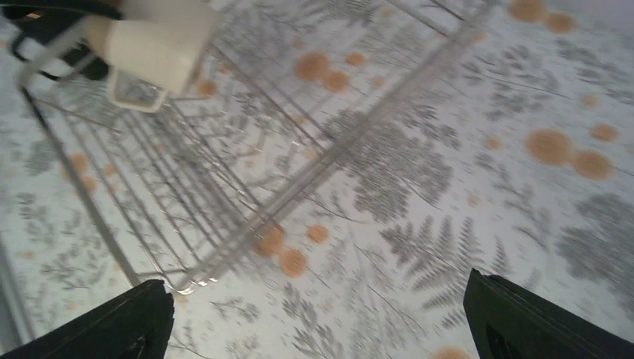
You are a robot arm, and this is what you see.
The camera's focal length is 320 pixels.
left or right of the gripper, the rack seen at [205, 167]? Left
would 0.12 meters of forward travel leave the gripper short of the rack Yes
